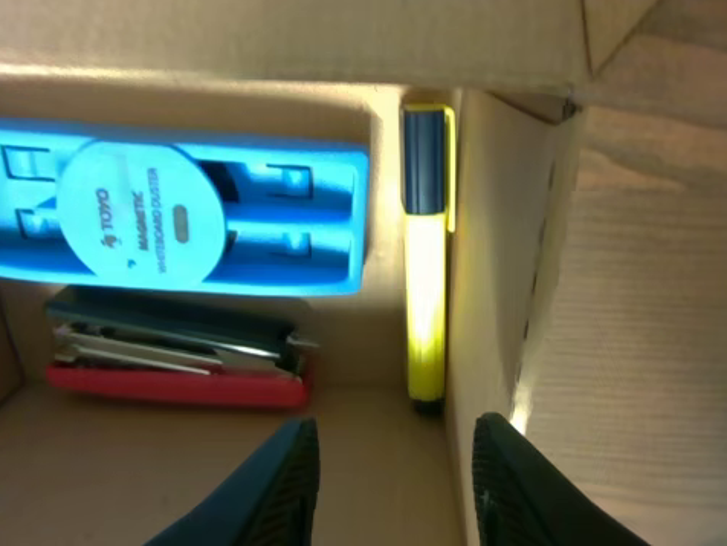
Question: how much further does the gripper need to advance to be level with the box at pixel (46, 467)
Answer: Something like 5.5 cm.

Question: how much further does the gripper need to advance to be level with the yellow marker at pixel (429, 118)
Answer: Something like 8.6 cm.

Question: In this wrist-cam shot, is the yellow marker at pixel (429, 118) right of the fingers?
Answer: yep

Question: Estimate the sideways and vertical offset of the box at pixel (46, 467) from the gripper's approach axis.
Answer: It's 12.2 cm left and 6.4 cm down.

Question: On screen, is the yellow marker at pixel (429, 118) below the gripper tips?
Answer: Nope.

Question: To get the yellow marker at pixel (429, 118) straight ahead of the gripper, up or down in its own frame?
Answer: It's up.

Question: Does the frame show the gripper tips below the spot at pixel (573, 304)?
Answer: Yep.

